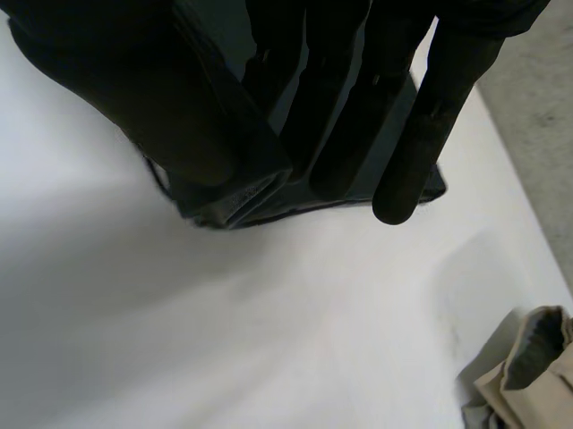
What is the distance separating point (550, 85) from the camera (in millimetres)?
550

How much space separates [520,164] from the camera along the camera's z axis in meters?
0.600

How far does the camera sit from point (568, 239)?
0.569m

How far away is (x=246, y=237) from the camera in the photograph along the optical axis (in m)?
0.244

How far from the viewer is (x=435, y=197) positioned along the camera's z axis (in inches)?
15.67

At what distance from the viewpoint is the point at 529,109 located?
22.74 inches

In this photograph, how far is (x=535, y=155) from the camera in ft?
1.908

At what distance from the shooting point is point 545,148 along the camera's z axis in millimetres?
569

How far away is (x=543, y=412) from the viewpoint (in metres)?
0.276
